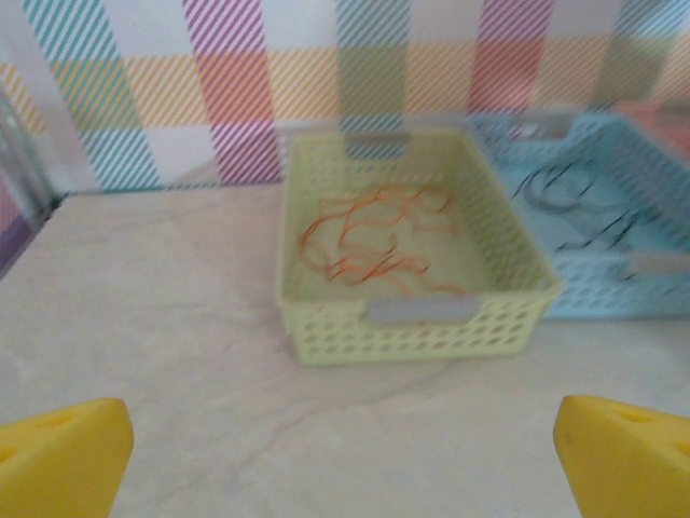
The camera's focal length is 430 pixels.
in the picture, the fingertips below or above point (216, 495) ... above
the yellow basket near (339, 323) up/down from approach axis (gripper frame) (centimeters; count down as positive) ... 10.5
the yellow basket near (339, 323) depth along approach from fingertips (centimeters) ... 19.2
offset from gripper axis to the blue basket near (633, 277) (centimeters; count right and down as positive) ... (23.9, 8.9)
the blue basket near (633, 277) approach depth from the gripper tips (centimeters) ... 23.1
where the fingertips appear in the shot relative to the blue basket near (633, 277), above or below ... below
